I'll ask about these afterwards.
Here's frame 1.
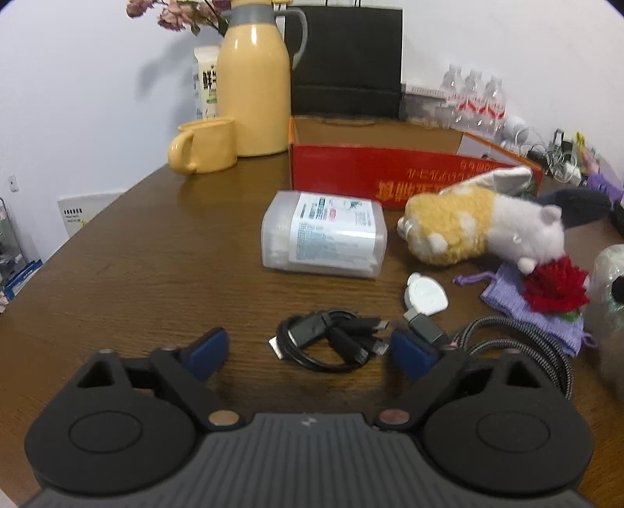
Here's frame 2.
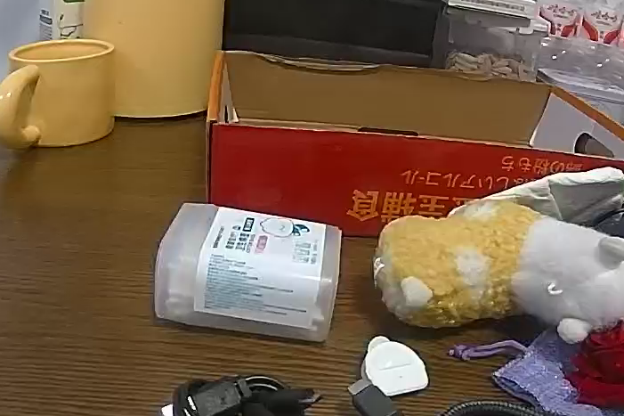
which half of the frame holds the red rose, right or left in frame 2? right
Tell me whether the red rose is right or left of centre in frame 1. right
